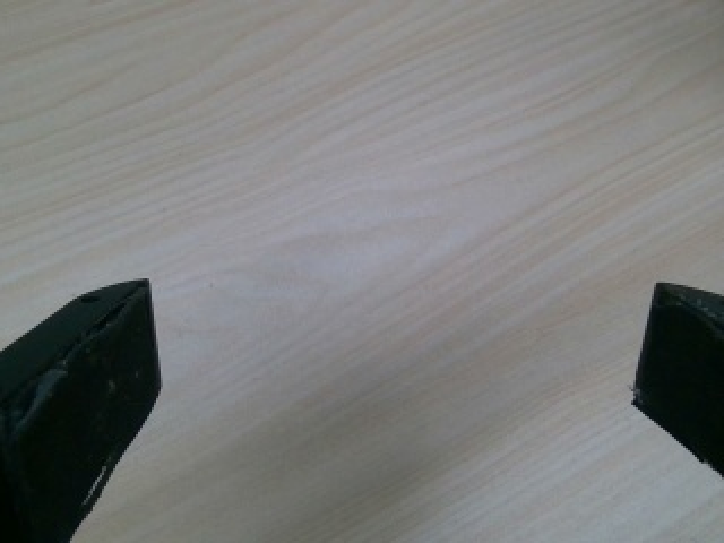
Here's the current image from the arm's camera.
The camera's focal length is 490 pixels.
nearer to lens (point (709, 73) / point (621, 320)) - point (621, 320)
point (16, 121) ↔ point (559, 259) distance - 9.7 in
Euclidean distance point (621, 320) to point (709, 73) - 5.8 in
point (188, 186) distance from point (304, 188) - 1.9 in
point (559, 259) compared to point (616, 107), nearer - point (559, 259)
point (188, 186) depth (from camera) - 8.2 in
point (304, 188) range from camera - 8.3 in
